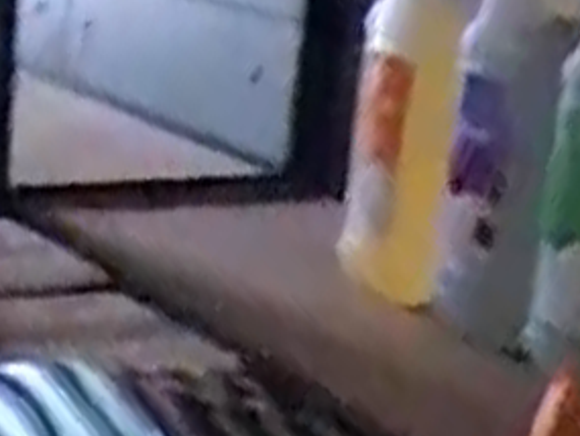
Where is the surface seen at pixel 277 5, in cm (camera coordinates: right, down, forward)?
(-1.6, -26.7, 194.7)

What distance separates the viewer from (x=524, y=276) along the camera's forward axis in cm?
122.5

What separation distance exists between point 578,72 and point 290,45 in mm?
820

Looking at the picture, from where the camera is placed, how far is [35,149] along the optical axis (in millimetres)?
1671

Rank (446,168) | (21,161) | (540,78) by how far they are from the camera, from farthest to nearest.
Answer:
(21,161)
(446,168)
(540,78)

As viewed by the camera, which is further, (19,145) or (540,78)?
(19,145)

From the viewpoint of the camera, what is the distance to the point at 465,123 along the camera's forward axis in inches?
51.88

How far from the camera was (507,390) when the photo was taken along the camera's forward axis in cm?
123.3

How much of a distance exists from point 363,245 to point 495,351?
0.204 meters

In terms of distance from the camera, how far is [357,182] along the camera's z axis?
1417 mm

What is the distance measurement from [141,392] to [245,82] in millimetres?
1083

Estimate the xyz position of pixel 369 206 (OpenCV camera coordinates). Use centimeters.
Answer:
(7.1, -1.0, 140.0)

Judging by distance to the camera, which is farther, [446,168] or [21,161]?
[21,161]

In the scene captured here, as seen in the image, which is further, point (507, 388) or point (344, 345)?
point (344, 345)

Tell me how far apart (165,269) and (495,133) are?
1.923 ft

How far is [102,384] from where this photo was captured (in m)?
0.877

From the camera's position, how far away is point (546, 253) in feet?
3.912

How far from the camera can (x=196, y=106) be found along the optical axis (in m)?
1.847

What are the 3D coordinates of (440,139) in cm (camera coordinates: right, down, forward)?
(13.0, -6.8, 135.9)

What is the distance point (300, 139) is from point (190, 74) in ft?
0.736

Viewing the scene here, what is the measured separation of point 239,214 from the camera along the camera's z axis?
1777mm

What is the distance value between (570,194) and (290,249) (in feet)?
2.100

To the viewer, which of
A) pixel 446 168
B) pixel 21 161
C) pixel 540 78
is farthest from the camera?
pixel 21 161
